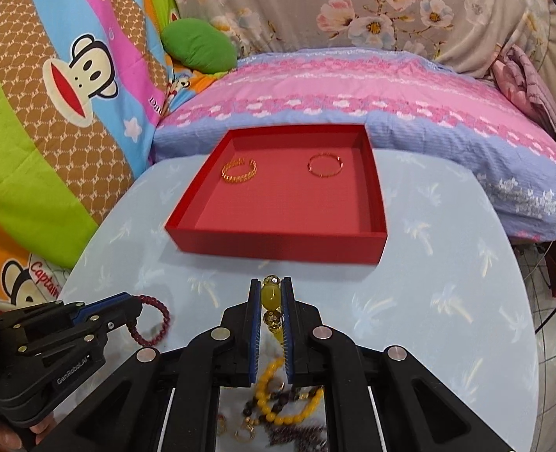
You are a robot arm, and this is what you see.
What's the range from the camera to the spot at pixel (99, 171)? I'd say 14.5 inches.
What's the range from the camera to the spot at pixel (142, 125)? I'd say 18.7 inches.
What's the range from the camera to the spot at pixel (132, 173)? I'd say 17.8 inches.
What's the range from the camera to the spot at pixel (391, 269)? I'd say 9.2 inches.
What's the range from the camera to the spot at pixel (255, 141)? I'd say 16.6 inches.
